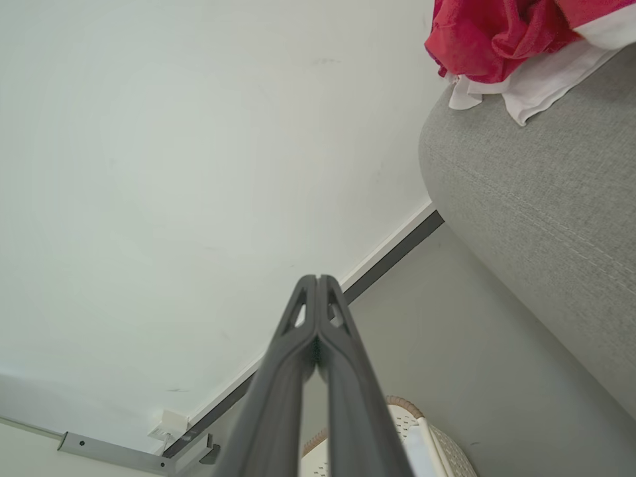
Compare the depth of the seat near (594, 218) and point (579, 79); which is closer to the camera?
The seat near (594, 218)

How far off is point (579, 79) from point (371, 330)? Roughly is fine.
About 0.61 m

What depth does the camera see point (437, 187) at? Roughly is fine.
About 0.37 m

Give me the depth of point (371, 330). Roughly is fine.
About 0.73 m

